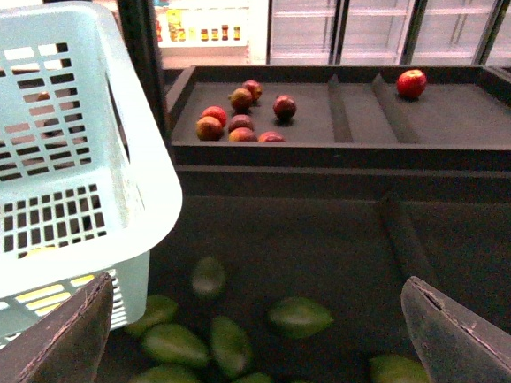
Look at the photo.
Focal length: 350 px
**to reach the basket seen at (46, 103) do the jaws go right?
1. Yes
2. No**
2. No

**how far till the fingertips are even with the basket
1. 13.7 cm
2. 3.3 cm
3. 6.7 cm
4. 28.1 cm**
4. 28.1 cm

